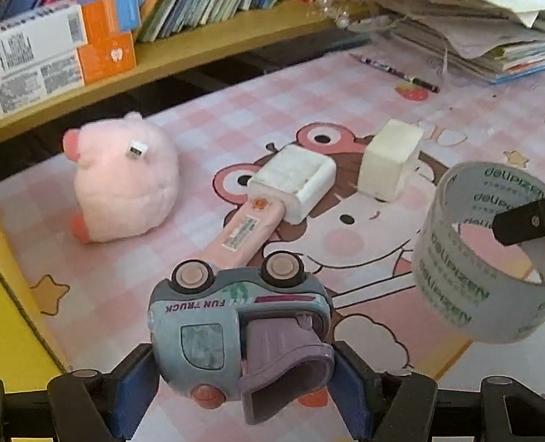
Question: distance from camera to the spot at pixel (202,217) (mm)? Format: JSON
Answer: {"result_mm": 318}

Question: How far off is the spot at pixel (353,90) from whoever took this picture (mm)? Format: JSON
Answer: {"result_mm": 463}

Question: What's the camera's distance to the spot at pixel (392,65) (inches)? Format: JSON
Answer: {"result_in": 20.3}

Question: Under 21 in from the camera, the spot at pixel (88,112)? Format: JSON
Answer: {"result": true}

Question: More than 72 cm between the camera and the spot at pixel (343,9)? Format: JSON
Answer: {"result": false}

